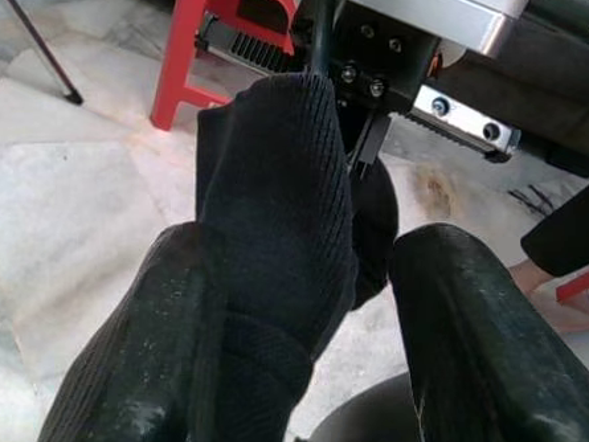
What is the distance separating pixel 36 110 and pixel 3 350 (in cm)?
54.8

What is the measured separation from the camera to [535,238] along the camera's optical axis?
3.327 ft

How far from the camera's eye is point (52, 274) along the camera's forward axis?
2.997 feet

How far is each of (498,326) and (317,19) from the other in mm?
107

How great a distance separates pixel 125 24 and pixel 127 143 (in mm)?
438

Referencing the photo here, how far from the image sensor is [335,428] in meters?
0.41

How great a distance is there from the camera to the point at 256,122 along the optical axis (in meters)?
0.13

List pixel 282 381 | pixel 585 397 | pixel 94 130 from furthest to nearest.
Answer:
pixel 94 130
pixel 282 381
pixel 585 397

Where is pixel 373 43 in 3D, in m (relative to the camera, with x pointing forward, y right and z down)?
(0.161, 0.024, -0.054)

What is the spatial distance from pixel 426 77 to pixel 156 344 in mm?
132

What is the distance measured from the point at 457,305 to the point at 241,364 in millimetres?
58

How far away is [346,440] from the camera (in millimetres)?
393

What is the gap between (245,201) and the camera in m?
0.13

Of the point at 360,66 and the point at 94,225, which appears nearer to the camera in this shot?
the point at 360,66

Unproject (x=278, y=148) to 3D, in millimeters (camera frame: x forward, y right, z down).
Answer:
(128, -4, -17)

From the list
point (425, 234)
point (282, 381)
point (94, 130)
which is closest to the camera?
point (425, 234)

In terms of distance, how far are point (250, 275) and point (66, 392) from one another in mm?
66

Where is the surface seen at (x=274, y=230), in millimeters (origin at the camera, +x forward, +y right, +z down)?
(129, -5, 2)

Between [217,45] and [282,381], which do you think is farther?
[217,45]

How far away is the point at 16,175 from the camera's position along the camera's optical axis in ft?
3.32

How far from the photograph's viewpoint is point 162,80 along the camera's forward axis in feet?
3.72

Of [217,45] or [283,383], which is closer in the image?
[283,383]

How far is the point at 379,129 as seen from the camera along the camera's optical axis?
7.19 inches
